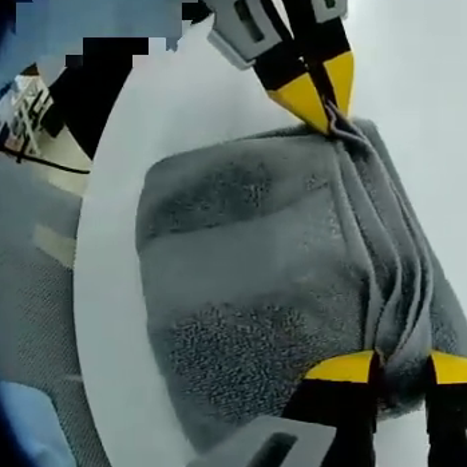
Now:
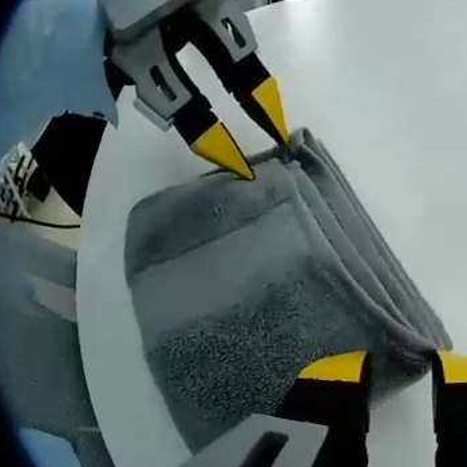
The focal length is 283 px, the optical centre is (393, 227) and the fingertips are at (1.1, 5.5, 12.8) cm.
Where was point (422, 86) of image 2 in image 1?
out of view
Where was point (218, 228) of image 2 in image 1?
[248, 206]
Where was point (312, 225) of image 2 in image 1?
[348, 216]
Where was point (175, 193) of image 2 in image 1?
[205, 158]
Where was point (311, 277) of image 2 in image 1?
[340, 274]
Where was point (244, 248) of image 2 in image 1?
[273, 232]
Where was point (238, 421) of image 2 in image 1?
[248, 421]
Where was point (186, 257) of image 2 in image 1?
[209, 232]
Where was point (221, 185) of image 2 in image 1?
[261, 157]
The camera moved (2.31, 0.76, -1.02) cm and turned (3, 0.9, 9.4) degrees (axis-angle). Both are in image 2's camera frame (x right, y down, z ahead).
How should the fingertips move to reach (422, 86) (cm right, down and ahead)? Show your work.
Match in image 1: out of view, so can't triangulate
Depth by eye ≈ 28.0 cm
Right of the camera ≈ 3.2 cm
Down from the camera ≈ -15.4 cm
From the fingertips = (right, down, depth) - fingertips = (3.2, -15.4, 28.0) - (1.1, 5.5, 12.8) = (2.1, -20.9, 15.2) cm
Between the fingers? no
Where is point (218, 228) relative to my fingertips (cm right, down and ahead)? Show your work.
Match in image 1: (248, 206)
Lens distortion: too large to triangulate
Depth by eye ≈ 14.6 cm
Right of the camera ≈ -10.5 cm
Down from the camera ≈ 0.1 cm
From the fingertips = (right, down, depth) - fingertips = (-10.5, 0.1, 14.6) - (1.1, 5.5, 12.8) = (-11.6, -5.4, 1.8) cm
Between the fingers? no
